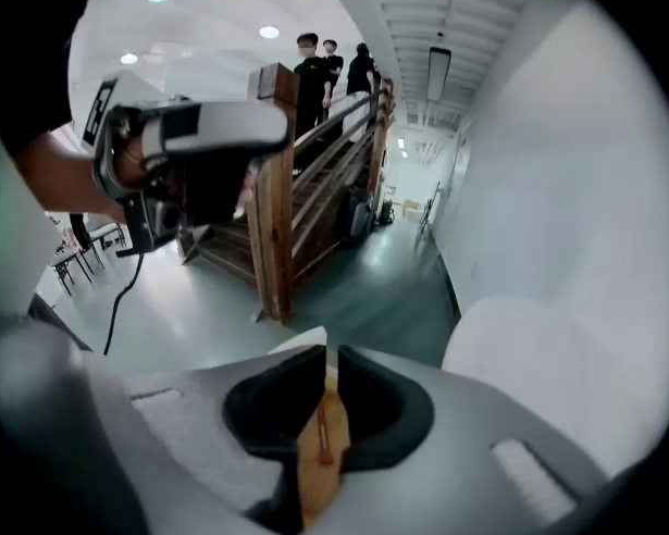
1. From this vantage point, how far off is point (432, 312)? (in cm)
133.6 cm
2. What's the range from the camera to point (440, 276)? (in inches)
74.0 in
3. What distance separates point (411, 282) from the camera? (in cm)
171.5 cm
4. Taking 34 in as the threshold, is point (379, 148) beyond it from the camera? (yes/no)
Yes
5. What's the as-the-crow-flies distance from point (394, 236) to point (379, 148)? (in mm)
1541 mm
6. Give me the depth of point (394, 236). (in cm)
294.1 cm
